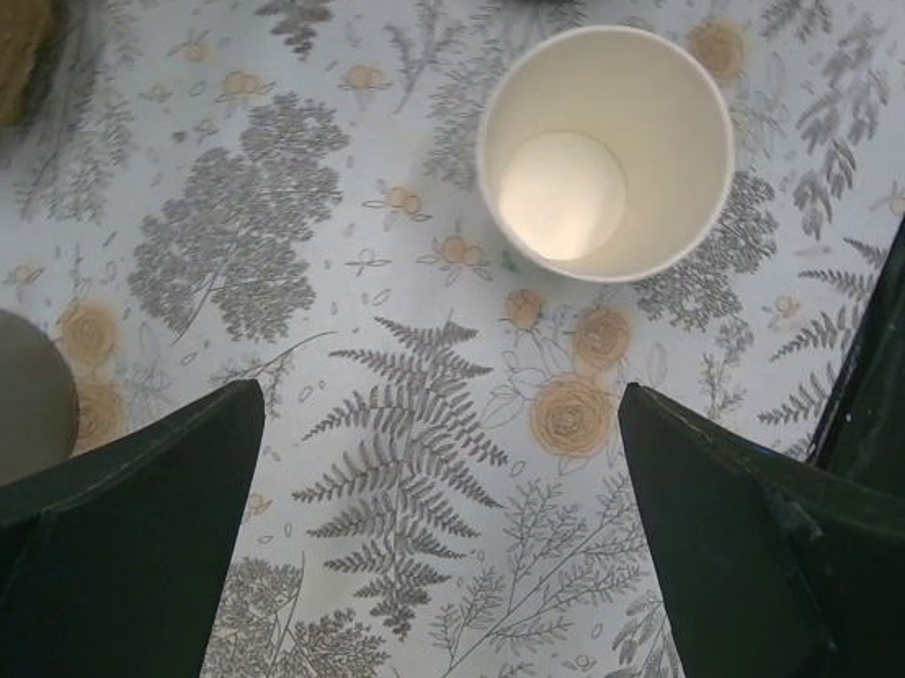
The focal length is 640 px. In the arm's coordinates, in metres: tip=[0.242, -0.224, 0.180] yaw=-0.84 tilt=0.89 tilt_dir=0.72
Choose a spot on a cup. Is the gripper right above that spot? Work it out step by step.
Cup: at (603, 144)
Where the gripper would land: (444, 363)
Error right in the picture ≈ 0.074 m
Error up in the picture ≈ 0.104 m
Picture right, in the arm's axes = (cos(yaw), sin(yaw)) = (cos(-0.84), sin(-0.84)) = (0.667, -0.745)
Picture up, in the arm's axes = (-sin(yaw), cos(yaw)) = (0.745, 0.667)
Move = error right × picture right + error up × picture up = 0.074 × (0.667, -0.745) + 0.104 × (0.745, 0.667) = (0.127, 0.014) m
Target = tip + move = (0.242, -0.224) + (0.127, 0.014) = (0.369, -0.210) m
Length of the move = √(0.127² + 0.014²) = 0.128 m
Lined up (within 0.02 m)? 0.128 ≥ 0.02, so no
